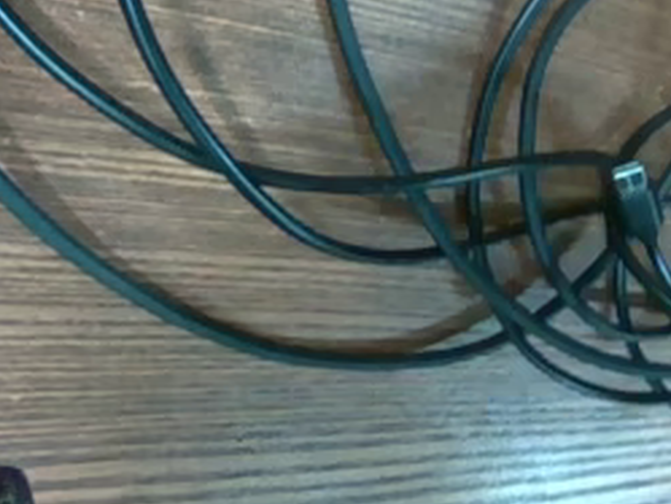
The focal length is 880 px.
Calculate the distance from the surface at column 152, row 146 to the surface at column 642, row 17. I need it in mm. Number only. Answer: 127
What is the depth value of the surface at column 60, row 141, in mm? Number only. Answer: 172
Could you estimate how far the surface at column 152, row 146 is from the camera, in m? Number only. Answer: 0.178
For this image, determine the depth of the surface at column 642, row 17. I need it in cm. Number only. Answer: 21.5
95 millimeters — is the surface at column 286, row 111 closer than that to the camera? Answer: No
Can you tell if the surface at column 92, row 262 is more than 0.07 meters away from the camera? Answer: Yes
